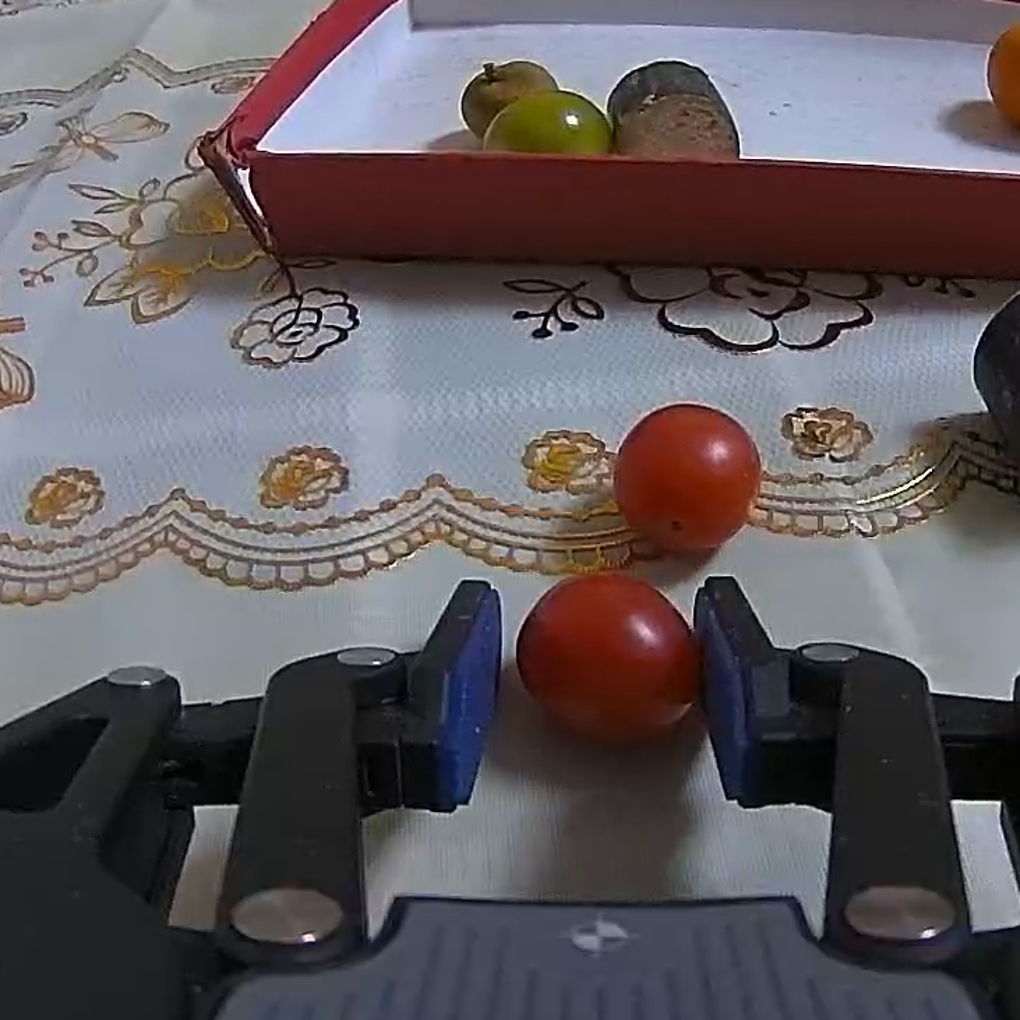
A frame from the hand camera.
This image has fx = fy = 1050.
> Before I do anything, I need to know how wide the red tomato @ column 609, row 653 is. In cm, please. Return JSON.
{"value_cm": 2.6}
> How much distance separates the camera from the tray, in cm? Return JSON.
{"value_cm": 38.1}
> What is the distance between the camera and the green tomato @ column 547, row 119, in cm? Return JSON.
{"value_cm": 27.4}
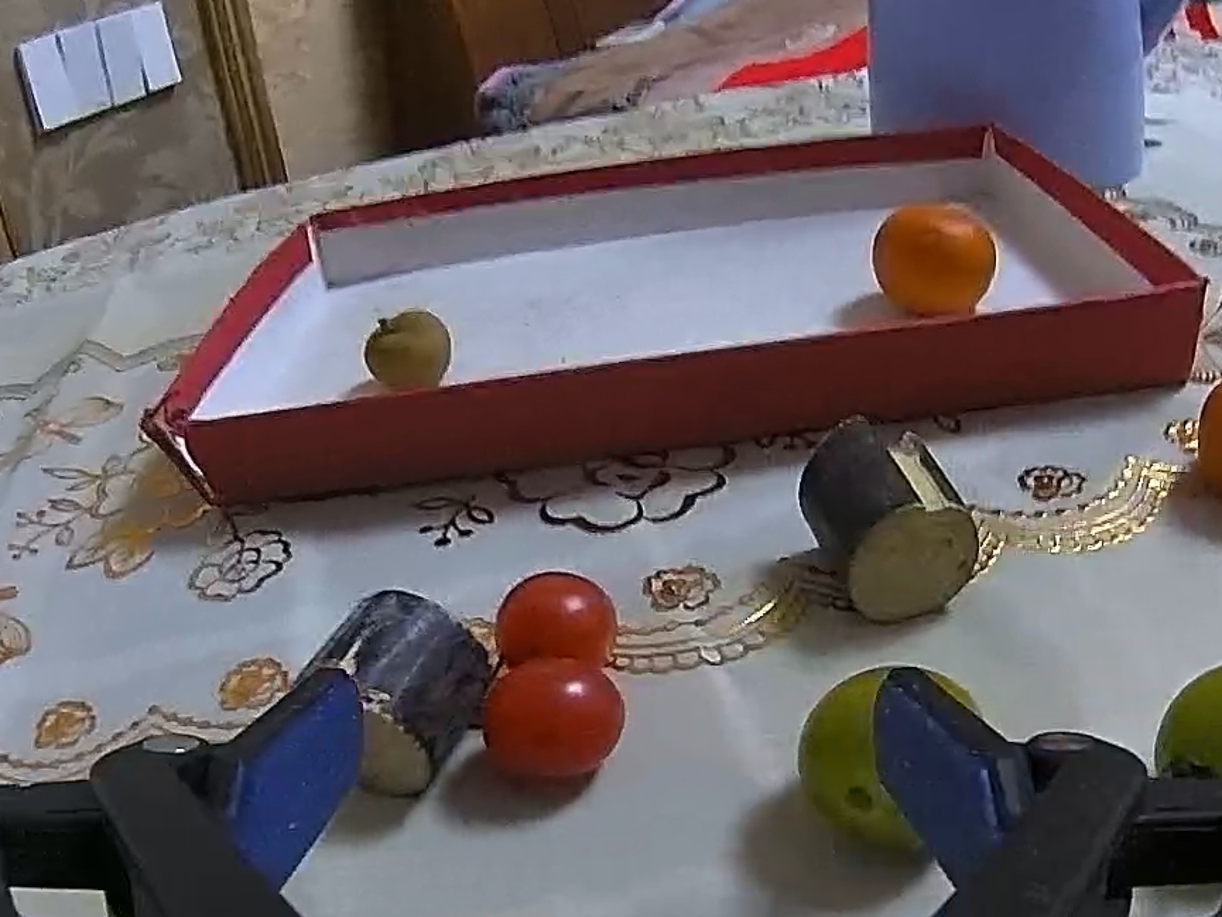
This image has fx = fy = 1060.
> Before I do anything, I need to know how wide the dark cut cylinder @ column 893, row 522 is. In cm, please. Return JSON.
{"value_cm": 3.3}
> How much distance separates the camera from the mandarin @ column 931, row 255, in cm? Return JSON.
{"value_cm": 34.8}
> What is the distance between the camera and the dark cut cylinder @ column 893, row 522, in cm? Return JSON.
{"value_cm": 22.3}
